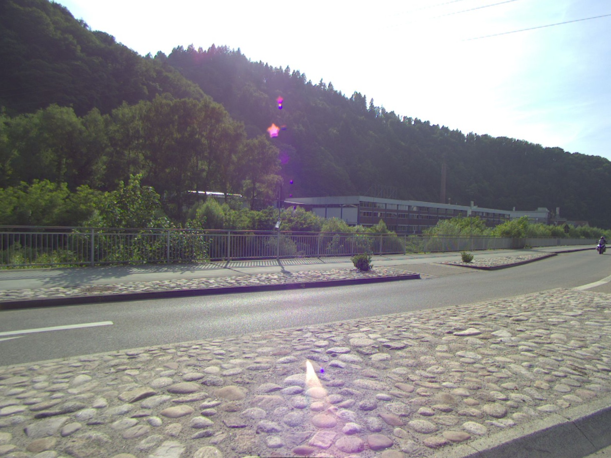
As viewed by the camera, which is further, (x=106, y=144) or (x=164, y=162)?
(x=164, y=162)

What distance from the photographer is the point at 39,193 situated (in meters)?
38.4

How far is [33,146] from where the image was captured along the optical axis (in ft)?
197

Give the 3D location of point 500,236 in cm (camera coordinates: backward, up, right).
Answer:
(-3459, -62, 1770)

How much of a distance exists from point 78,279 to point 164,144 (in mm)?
66893

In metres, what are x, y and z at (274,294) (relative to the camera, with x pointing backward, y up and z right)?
(-8.43, -1.42, -0.69)

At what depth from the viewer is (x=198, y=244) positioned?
1420cm

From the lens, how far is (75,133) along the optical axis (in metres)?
61.7

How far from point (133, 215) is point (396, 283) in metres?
9.96

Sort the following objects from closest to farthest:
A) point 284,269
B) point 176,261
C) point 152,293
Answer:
point 152,293, point 284,269, point 176,261

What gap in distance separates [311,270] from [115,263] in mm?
6180

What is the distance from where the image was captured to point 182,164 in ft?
244

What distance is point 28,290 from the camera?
752 centimetres

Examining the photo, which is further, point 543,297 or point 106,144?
point 106,144

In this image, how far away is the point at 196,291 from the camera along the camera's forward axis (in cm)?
882

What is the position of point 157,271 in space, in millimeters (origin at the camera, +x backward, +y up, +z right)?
(-10709, -1173, -4253)

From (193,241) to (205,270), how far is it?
306 cm

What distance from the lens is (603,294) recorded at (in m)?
7.84

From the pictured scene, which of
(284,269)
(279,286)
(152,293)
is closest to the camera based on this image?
(152,293)

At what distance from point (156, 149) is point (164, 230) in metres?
62.8

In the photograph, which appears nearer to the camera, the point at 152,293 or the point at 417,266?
the point at 152,293

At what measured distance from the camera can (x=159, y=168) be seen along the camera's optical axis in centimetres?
7369

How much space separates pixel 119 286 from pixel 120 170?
70822 millimetres
